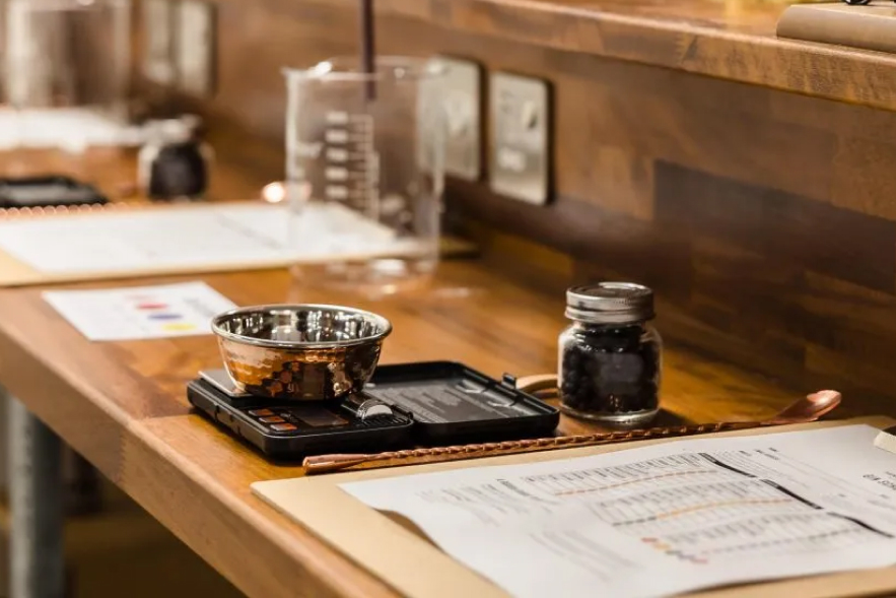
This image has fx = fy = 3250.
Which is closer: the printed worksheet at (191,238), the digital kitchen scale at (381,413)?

the digital kitchen scale

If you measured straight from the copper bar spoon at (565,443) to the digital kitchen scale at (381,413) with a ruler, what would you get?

9 cm

